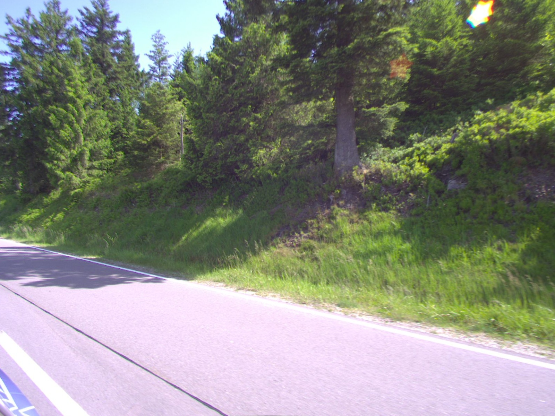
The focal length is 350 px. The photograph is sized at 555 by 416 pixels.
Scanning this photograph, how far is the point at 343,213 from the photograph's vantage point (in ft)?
33.0

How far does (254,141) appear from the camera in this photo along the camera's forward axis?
48.3ft

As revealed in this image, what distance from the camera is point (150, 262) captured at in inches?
443

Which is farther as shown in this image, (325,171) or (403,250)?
(325,171)

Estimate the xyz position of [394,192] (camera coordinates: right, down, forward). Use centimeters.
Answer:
(326, -43, 971)

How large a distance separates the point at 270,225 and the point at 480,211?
5.89 m

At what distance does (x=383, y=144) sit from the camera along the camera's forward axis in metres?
12.7

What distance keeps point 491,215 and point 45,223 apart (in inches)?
1120

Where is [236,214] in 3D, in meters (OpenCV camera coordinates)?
(-1.54, 0.24, 12.83)

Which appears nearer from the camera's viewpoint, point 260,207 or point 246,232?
point 246,232

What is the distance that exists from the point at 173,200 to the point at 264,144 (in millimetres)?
5283

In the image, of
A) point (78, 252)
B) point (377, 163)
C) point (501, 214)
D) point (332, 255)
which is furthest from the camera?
point (78, 252)

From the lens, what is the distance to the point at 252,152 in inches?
581

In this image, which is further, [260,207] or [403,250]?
[260,207]

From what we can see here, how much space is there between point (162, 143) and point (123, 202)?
15.5 ft

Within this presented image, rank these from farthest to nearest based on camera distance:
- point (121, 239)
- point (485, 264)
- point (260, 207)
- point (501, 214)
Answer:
point (121, 239)
point (260, 207)
point (501, 214)
point (485, 264)

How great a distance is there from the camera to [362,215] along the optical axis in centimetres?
976

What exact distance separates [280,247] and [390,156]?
4703 mm

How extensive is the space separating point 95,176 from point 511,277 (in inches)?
1071

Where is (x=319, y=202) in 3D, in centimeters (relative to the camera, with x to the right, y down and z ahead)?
(131, -16, 1083)

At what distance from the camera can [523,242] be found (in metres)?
6.86

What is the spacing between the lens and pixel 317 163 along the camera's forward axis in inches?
519

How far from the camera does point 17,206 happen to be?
127 ft
